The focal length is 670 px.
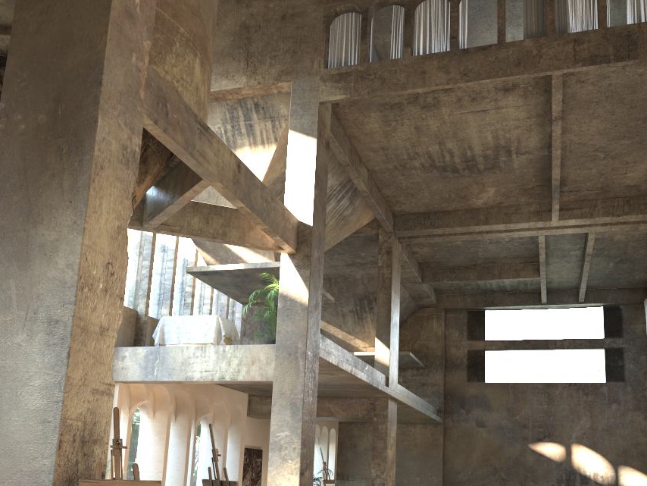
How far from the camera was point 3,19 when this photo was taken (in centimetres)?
795

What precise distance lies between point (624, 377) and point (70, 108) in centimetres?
2461

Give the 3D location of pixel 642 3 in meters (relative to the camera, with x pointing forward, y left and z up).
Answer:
(12.49, -5.69, 4.23)

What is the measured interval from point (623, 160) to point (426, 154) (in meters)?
4.75

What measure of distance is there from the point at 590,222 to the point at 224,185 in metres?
12.4

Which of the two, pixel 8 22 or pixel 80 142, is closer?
pixel 80 142

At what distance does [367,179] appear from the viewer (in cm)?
1755

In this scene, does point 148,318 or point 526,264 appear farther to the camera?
point 526,264

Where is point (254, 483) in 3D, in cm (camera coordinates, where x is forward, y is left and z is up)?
(1980, 216, -737)

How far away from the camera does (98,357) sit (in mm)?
5579

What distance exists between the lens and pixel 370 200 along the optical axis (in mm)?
18078

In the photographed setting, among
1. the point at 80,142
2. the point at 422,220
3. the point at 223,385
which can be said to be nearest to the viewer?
the point at 80,142

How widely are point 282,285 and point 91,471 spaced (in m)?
7.40

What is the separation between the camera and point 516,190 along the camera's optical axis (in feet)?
60.0

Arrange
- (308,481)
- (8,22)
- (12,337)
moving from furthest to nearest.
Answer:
(308,481)
(8,22)
(12,337)

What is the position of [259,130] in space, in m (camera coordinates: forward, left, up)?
(14.86, 1.37, 2.38)

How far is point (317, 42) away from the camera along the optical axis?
14111mm

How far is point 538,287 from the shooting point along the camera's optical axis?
2674 cm

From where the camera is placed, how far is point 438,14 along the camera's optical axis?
13.8 m

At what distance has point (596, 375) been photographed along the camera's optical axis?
170ft

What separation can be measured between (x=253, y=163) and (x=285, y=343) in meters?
4.72

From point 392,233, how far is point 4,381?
1558cm

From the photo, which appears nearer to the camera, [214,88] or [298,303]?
[298,303]
